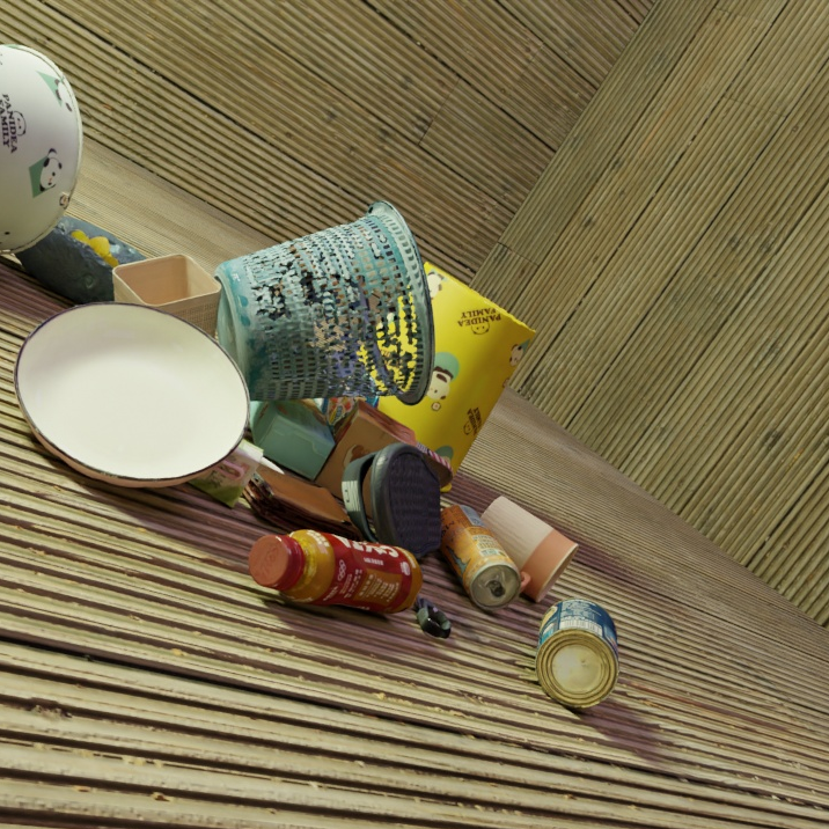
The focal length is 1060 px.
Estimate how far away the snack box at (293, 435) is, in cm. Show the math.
Opposite edges: (252, 439), (335, 439)
True size across the line of sight ≈ 9.5 cm
Apparent size = 335 - 252 = 83 px
Distance = focal length · true size / apparent size = 1060 · 9.5 / 83 = 121.3 cm
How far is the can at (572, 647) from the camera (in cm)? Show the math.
Opposite edges: (577, 598), (577, 709)
True size across the line of sight ≈ 10.5 cm
Apparent size = 709 - 598 = 111 px
Distance = focal length · true size / apparent size = 1060 · 10.5 / 111 = 100.3 cm
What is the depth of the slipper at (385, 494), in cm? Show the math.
Opposite edges: (417, 448), (418, 560)
True size across the line of sight ≈ 11.1 cm
Apparent size = √((418 - 417)² + (560 - 448)²) = 112 px
Distance = focal length · true size / apparent size = 1060 · 11.1 / 112 = 105.1 cm
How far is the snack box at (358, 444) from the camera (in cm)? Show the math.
Opposite edges: (317, 485), (404, 426)
True size across the line of sight ≈ 11.7 cm
Apparent size = √((404 - 317)² + (485 - 426)²) = 105 px
Distance = focal length · true size / apparent size = 1060 · 11.7 / 105 = 118.1 cm
